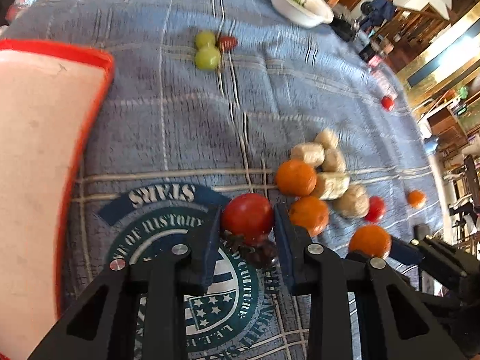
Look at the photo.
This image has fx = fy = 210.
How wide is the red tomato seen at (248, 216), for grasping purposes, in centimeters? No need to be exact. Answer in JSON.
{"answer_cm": 3}
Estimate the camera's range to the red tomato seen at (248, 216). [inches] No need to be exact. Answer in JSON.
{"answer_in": 4}
